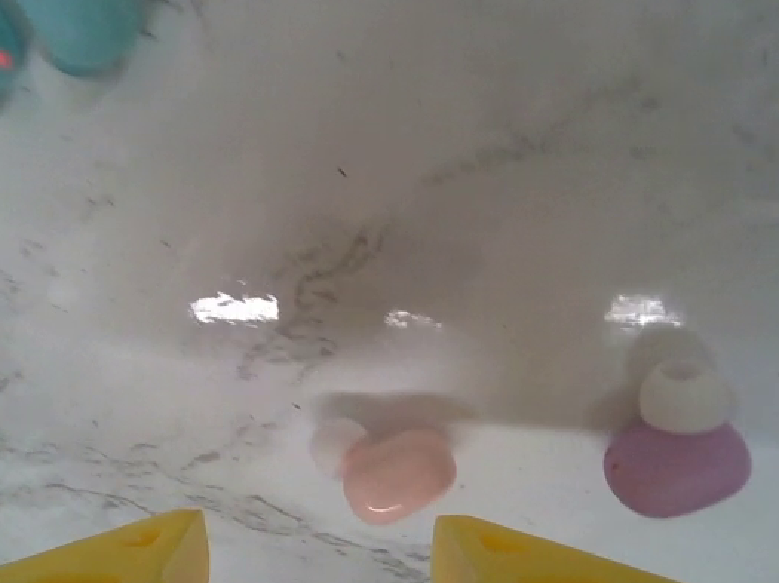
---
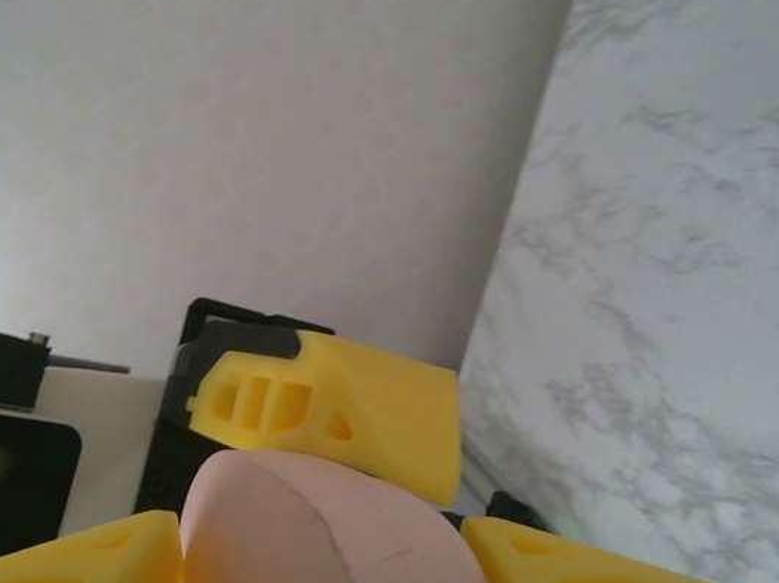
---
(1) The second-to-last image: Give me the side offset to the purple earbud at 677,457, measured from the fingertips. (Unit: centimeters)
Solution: right 5.5cm
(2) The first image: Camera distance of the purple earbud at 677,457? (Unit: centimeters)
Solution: 9.1cm
